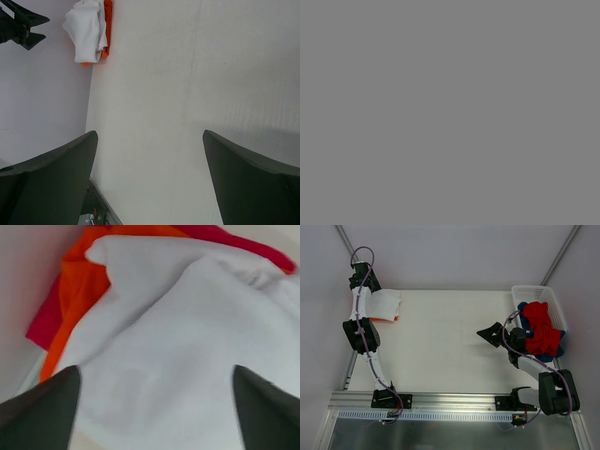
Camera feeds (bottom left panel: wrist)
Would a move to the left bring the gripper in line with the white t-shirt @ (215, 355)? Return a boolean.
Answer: False
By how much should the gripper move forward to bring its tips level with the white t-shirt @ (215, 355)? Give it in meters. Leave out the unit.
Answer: 0.063
